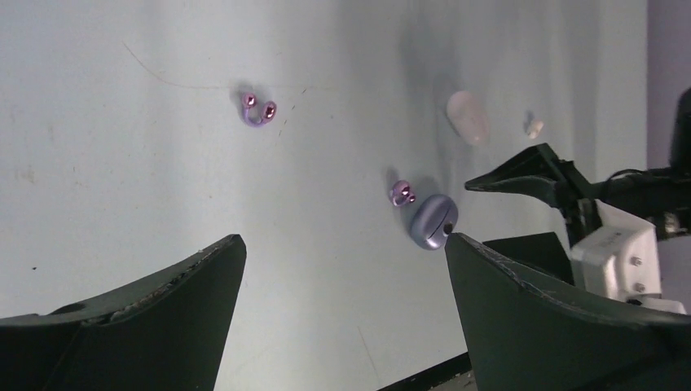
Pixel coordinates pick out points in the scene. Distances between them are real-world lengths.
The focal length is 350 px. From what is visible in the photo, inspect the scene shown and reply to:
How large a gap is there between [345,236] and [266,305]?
9.6 centimetres

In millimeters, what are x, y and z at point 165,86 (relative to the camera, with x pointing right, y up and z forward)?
(-136, 81, 259)

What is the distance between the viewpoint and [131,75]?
248 mm

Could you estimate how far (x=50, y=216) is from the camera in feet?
0.745

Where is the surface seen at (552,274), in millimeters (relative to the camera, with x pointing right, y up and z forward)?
(184, -71, 314)

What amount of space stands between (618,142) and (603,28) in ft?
0.658

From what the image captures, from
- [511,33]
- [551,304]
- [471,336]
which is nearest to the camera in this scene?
[551,304]

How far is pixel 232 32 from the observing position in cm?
28.3

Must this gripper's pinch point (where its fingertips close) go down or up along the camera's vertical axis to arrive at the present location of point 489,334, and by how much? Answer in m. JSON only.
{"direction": "down", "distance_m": 0.021}

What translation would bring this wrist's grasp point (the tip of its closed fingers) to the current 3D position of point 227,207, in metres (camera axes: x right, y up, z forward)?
(-0.096, 0.010, 0.135)

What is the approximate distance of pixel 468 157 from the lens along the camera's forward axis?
430mm

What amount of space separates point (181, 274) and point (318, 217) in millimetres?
231

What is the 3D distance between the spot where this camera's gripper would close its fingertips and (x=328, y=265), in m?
0.191

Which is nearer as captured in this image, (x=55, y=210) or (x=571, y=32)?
(x=55, y=210)

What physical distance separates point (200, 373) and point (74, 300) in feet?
0.625

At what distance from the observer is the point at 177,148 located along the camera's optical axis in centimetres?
26.4

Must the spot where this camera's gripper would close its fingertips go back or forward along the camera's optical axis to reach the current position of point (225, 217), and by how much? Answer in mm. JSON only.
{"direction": "forward", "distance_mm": 134}

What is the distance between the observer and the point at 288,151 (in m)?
0.310

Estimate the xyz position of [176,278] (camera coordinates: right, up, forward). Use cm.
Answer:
(-4.6, -2.2, 9.4)

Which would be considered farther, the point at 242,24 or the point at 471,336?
the point at 242,24

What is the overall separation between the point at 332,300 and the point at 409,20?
0.994 feet

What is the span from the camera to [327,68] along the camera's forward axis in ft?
1.074

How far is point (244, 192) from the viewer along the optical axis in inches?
11.45

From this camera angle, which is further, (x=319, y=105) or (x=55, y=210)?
(x=319, y=105)

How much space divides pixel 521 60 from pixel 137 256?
1.663ft

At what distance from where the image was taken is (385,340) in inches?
14.64

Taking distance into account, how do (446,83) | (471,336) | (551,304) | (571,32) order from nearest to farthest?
(551,304) → (471,336) → (446,83) → (571,32)
